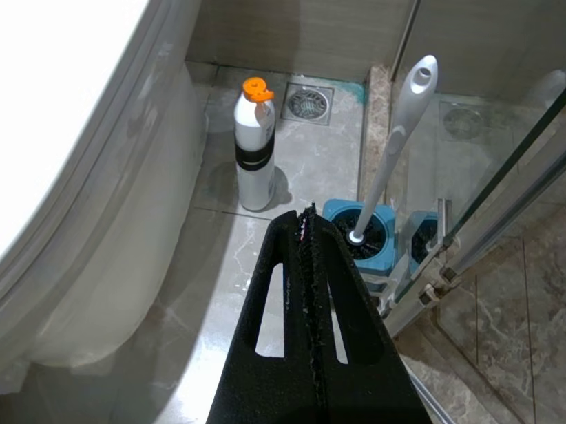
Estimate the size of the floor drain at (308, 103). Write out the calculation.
True size ≈ 9.0 cm
Edges: (285, 99), (329, 107)
Apparent size = √((329 - 285)² + (107 - 99)²) = 45 px
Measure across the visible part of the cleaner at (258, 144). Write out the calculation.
True size ≈ 5.5 cm
Edges: (235, 144), (273, 144)
Apparent size = 273 - 235 = 38 px
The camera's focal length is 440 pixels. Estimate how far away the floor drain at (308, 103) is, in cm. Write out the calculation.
Distance = focal length · true size / apparent size = 440 · 9.0 / 45 = 88.0 cm
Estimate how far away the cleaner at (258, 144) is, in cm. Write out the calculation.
Distance = focal length · true size / apparent size = 440 · 5.5 / 38 = 63.7 cm
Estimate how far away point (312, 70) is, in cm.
91.3
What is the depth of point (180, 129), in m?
0.706
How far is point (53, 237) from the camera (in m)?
0.334
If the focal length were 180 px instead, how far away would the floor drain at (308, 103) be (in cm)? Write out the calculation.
Distance = focal length · true size / apparent size = 180 · 9.0 / 45 = 36.0 cm
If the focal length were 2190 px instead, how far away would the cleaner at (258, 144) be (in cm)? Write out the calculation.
Distance = focal length · true size / apparent size = 2190 · 5.5 / 38 = 317.0 cm
